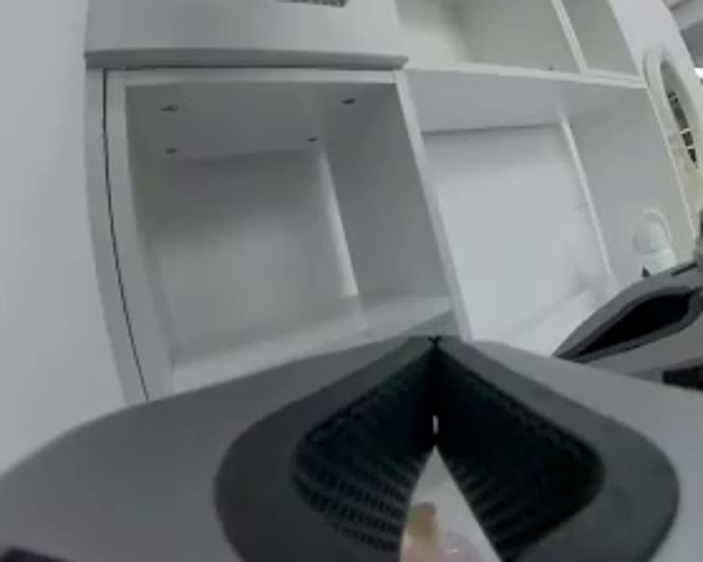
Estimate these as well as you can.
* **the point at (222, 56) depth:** 0.28 m
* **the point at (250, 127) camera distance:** 0.42 m
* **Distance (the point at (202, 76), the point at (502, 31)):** 0.65 m
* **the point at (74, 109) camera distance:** 0.43 m
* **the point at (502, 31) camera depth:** 0.62 m
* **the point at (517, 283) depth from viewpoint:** 0.77 m
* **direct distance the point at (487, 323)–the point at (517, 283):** 0.12 m
